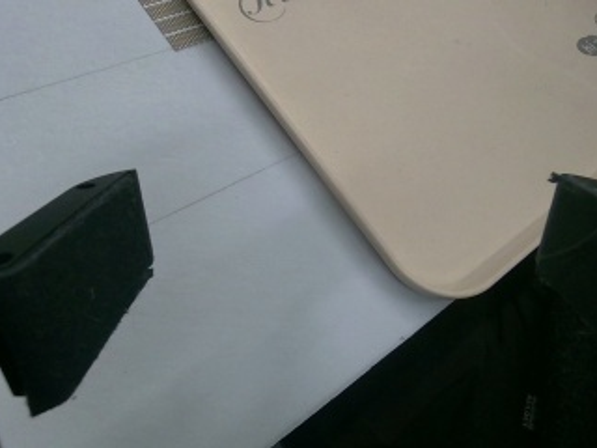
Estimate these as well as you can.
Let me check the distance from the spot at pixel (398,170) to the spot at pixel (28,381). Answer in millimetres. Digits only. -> 190
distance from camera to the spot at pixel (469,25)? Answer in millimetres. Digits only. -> 283
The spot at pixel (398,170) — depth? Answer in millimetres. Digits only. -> 218
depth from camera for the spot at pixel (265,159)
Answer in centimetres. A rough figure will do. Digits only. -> 21
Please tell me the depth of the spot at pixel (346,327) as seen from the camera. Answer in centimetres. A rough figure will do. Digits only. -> 18
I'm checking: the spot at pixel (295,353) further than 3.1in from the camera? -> yes
